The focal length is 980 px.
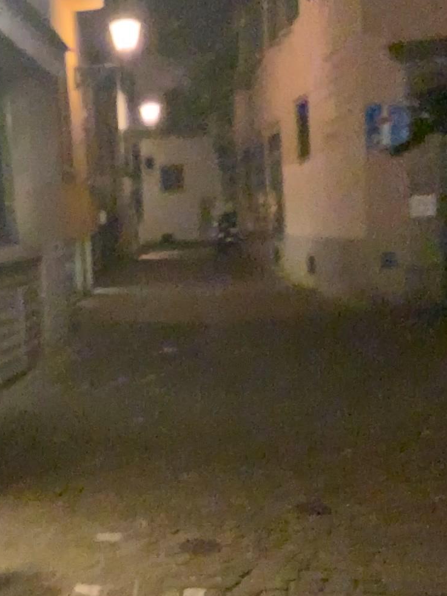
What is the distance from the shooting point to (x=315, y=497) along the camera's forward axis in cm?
480

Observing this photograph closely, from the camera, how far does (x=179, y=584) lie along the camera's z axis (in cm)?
376

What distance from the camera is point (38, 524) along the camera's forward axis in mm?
4397

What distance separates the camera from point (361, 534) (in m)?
4.31

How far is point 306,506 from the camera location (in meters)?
4.68
